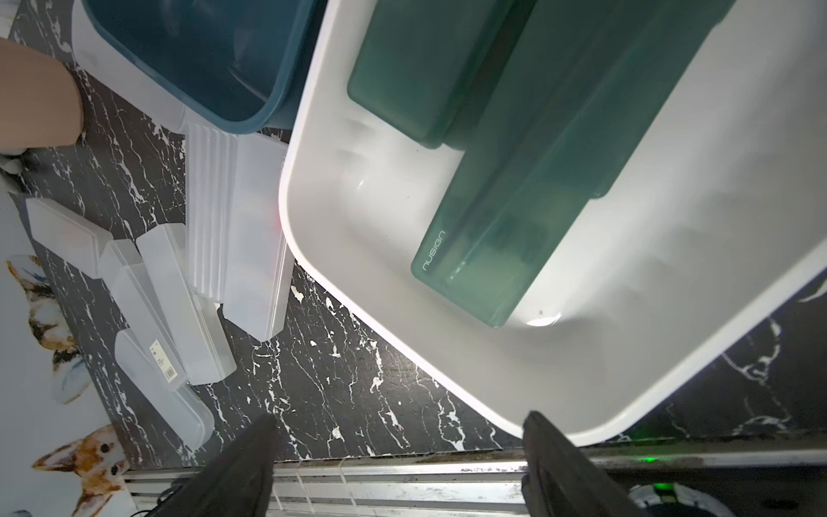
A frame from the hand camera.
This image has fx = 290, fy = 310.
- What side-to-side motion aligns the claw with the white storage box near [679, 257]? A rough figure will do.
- Right by 17 centimeters
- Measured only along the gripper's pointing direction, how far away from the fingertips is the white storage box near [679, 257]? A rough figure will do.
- ~10 centimeters
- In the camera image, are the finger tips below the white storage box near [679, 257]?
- Yes
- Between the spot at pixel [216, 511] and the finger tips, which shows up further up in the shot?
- The finger tips
